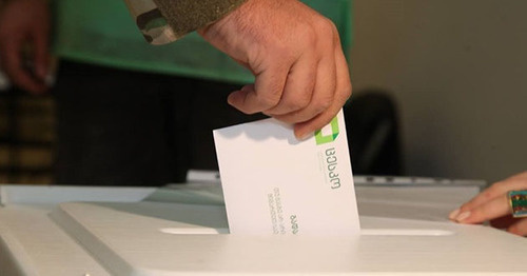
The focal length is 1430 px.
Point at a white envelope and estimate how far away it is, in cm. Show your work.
Pixel: (287, 180)
Opposite edges: (218, 158), (355, 201)
Size in pixels = sqrt((355 - 218)**2 + (201 - 158)**2) = 144 px
Real size ~ 11.8 cm
Depth = focal length * real size / size in pixels = 1430 * 11.8 / 144 = 117.2 cm
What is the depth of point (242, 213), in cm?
117.0
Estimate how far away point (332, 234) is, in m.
1.180
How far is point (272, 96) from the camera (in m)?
1.120
